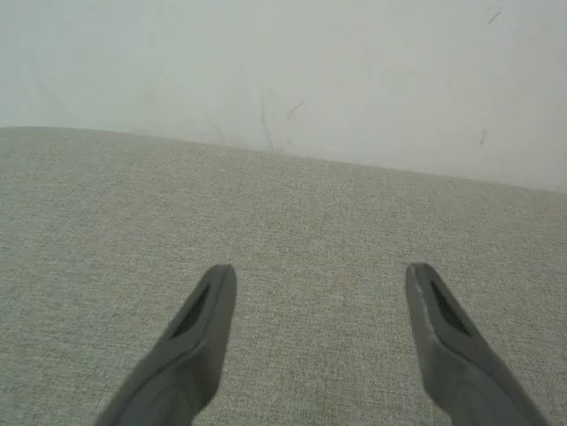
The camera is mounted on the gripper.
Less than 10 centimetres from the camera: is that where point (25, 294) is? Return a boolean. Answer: false
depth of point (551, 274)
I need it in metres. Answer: 0.261 metres
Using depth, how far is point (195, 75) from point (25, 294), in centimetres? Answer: 35.0 centimetres
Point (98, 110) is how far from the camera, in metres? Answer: 0.581 metres
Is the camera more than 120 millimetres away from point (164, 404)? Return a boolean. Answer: false
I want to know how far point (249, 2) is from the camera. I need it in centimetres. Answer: 47.0 centimetres
